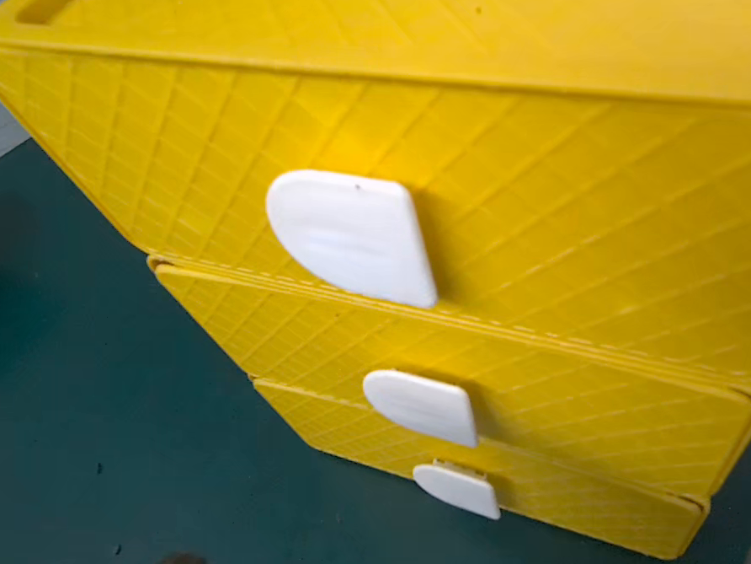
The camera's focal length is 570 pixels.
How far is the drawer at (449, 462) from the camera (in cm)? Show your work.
Physical size ≈ 18.1 cm
Edge pixels: (279, 412), (693, 534)
Size in the image = √((693 − 279)² + (534 − 412)²) = 432 px
Depth = focal length × physical size / size in the image = 570 × 18.1 / 432 = 23.9 cm
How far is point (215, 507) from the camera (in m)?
0.292
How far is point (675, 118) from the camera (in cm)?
8.9
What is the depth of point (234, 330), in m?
0.201
